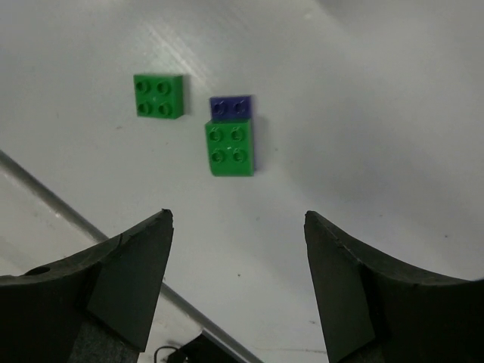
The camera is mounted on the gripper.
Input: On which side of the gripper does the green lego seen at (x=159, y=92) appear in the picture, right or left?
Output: left
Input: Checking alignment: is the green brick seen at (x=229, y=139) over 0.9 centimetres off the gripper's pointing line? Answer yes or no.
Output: yes
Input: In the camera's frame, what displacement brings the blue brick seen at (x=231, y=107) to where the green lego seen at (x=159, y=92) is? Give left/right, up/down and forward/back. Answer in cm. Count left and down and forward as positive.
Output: 5.2, -0.9, -0.9
